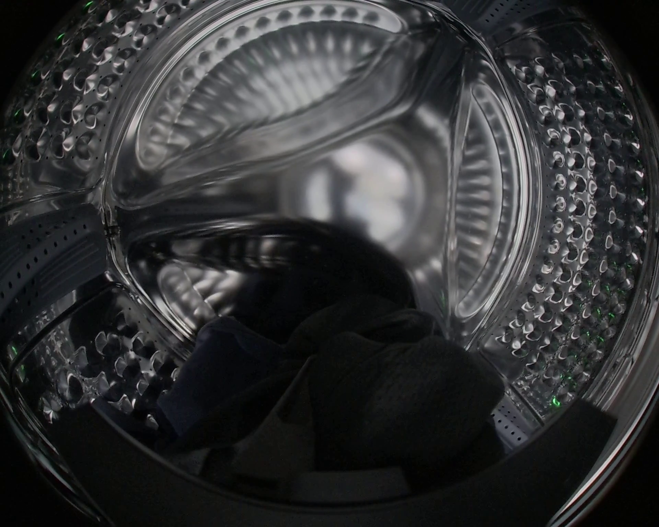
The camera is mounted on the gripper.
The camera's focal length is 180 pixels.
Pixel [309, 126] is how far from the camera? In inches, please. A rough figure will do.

I'd say 4 in.

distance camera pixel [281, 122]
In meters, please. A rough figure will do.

The depth is 0.09 m.

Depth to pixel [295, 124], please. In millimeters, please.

92 mm or so.

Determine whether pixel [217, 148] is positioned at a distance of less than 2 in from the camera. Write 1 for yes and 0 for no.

0

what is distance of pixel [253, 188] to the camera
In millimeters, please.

About 109 mm.

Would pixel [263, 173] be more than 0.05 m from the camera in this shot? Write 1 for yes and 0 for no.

1

